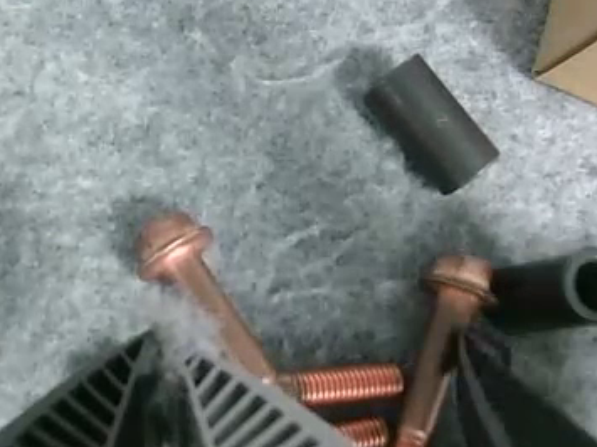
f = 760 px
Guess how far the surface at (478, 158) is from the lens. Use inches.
7.6

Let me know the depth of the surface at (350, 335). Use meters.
0.190

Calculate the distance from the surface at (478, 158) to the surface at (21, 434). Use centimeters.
13.1

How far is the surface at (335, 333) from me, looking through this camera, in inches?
7.5

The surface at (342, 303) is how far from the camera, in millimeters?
192

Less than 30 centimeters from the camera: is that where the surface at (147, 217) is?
Yes

